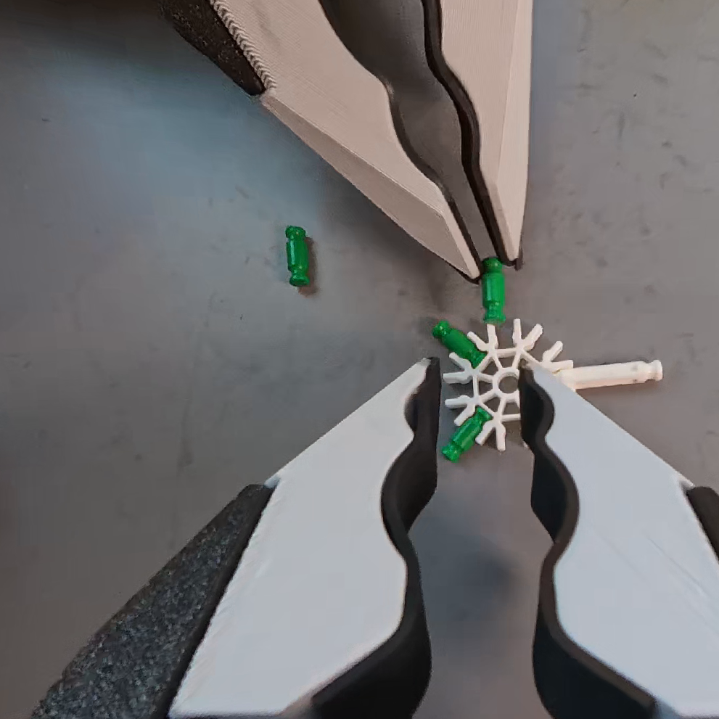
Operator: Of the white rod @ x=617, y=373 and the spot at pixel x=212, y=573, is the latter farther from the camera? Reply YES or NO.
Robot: NO.
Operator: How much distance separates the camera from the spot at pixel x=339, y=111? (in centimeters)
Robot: Roughly 13.7 centimeters from the viewpoint.
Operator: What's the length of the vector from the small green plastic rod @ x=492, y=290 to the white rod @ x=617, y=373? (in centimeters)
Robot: That's roughly 4.3 centimeters.
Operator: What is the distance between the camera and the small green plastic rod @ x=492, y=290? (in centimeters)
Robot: Somewhere near 15.9 centimeters.
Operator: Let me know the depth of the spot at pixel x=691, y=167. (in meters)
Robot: It's about 0.167 meters away.
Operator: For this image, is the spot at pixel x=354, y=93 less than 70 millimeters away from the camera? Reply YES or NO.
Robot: NO.
